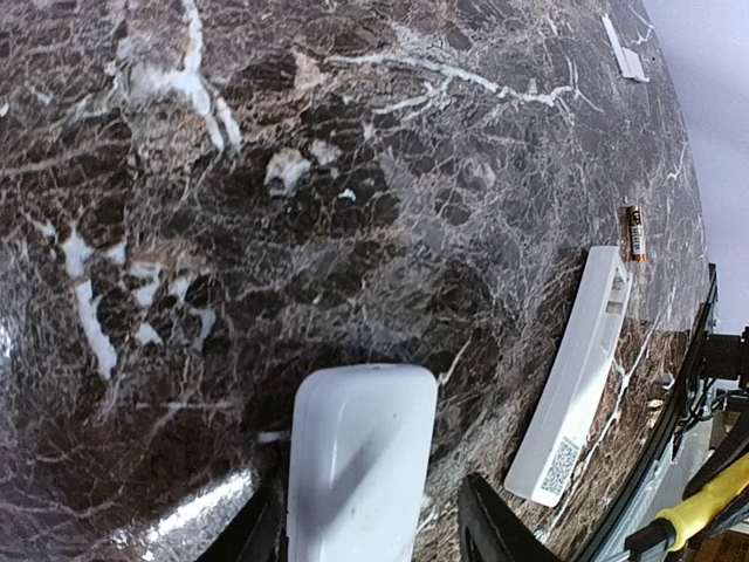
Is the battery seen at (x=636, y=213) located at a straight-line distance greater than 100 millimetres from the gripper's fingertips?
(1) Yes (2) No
1
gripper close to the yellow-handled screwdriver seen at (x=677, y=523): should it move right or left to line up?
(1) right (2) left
1
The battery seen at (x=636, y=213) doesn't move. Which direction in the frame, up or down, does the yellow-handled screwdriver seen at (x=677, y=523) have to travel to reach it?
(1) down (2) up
2
